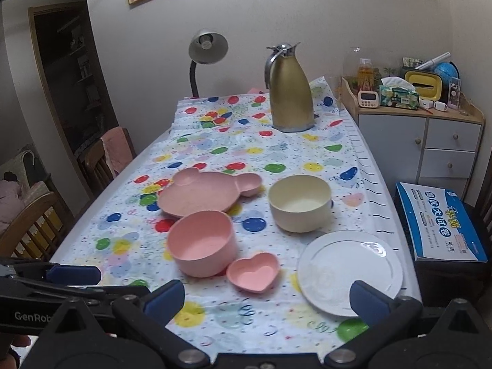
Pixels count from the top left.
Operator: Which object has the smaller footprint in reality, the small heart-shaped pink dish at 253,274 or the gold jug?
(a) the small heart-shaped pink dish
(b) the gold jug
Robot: a
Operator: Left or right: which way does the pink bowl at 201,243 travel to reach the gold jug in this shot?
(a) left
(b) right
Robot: b
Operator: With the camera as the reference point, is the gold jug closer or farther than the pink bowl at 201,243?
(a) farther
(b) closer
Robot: a
